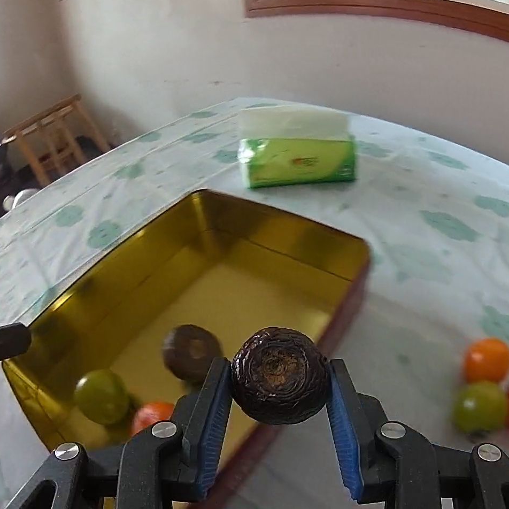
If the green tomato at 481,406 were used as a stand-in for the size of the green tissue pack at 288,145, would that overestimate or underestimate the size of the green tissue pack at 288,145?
underestimate
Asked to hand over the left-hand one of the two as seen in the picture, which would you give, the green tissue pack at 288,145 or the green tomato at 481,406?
the green tissue pack
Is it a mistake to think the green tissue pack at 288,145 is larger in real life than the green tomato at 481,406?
no
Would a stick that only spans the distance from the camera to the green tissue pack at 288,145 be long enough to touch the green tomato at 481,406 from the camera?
yes
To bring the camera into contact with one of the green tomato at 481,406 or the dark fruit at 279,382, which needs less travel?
the dark fruit
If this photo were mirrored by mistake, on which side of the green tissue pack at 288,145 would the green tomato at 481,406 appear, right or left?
left
